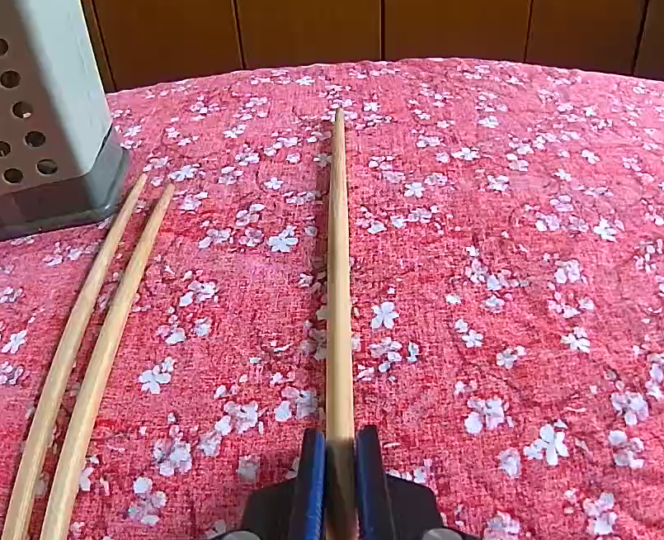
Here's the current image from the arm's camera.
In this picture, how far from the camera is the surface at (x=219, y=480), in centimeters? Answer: Around 12.6 centimeters
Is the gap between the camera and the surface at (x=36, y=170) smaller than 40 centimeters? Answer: Yes
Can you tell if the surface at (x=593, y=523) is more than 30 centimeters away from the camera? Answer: No
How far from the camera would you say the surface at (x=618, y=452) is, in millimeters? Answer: Around 122 millimeters
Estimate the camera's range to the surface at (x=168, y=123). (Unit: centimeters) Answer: Around 27.2 centimeters
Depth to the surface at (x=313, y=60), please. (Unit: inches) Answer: Around 53.2 inches
